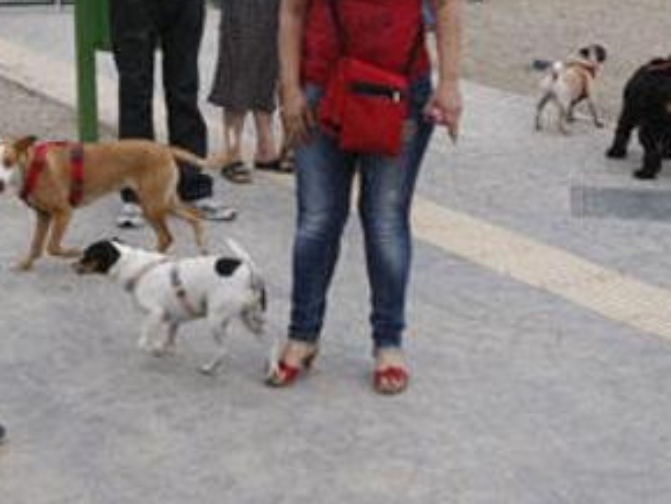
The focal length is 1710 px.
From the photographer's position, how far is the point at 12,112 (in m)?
10.6

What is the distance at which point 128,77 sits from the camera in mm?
7706

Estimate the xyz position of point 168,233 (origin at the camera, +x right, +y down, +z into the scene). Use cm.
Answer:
(-70, -8, 718)

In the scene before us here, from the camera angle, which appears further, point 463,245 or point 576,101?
point 576,101

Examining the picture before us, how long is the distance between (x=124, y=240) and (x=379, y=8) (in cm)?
254

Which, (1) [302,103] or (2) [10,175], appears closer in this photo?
(1) [302,103]

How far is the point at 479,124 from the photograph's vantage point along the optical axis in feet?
35.4

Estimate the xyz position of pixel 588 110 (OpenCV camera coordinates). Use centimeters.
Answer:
(161, -91, 1122)

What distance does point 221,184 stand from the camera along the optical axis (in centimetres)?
867

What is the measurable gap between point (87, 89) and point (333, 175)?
3.39 metres

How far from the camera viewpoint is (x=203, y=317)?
18.8 feet

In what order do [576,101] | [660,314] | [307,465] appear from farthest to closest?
[576,101]
[660,314]
[307,465]

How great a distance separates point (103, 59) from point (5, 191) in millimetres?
6016

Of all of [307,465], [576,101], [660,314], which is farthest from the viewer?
[576,101]

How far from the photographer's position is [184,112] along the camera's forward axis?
26.1 feet

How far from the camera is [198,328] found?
644 cm

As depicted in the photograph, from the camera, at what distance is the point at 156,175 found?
7024 millimetres

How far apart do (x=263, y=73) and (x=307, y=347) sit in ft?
9.22

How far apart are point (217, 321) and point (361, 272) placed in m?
1.58

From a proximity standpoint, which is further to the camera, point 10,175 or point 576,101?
point 576,101

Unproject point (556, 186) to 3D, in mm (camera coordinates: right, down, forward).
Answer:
(1118, -335, 8948)

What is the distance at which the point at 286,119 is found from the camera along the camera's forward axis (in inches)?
219

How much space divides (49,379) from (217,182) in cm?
313
